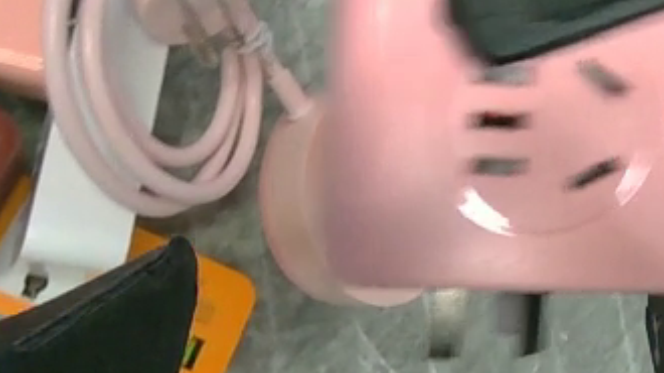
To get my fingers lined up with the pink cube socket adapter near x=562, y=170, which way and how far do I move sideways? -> 0.022 m right
